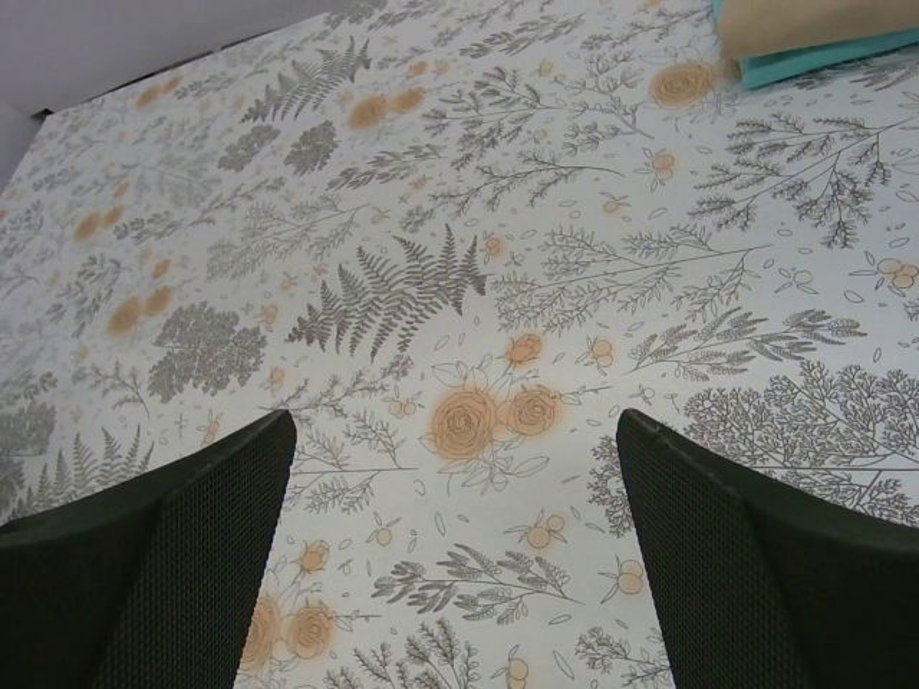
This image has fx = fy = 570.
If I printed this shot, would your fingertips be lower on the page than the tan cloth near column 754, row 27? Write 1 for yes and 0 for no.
1
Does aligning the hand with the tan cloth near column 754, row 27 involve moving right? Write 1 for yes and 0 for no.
1
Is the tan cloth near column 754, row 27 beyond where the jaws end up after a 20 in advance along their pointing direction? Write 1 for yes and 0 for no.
0
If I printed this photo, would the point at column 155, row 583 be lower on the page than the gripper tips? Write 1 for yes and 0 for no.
1
